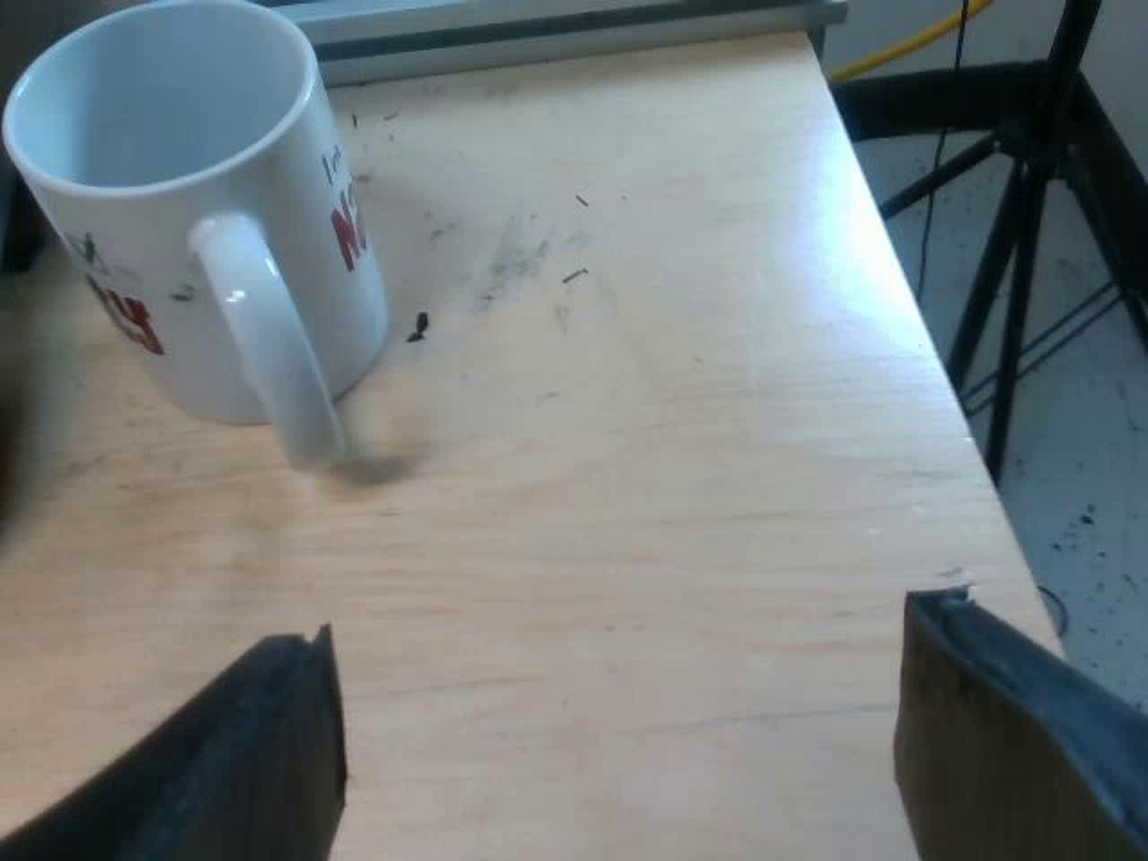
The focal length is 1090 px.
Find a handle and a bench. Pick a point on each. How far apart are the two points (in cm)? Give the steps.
Handle: at (269, 350), depth ≈ 27.1 cm
Bench: at (682, 467), depth ≈ 33.0 cm
Gap in the image plane ≈ 11.1 cm
Depth gap = 33.0 − 27.1 = 5.9 cm
Distance = √(gap in the image plane² + depth gap²) = √(11.1² + 5.9²) = 12.6 cm
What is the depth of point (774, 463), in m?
0.329
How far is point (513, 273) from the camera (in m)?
0.381
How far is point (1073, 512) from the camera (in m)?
1.209
